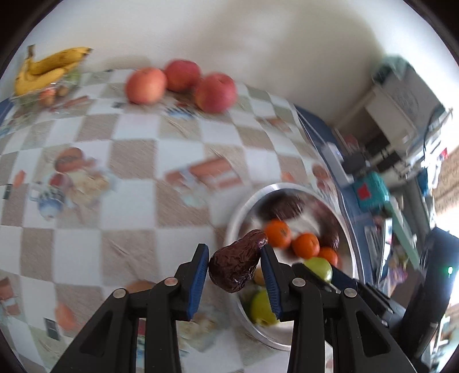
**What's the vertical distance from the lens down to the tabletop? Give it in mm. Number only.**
195

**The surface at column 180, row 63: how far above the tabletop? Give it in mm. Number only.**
49

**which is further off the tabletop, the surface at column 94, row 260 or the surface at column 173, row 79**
surface at column 173, row 79

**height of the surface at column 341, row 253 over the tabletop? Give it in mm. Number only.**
17

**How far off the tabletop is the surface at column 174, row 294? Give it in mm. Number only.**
111

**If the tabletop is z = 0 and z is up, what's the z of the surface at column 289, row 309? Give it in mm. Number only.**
135

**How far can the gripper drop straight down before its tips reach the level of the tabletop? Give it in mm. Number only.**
71

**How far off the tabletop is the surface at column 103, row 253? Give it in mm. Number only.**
0

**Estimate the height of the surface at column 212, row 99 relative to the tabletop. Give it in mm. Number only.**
27

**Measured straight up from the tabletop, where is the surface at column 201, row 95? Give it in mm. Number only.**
24

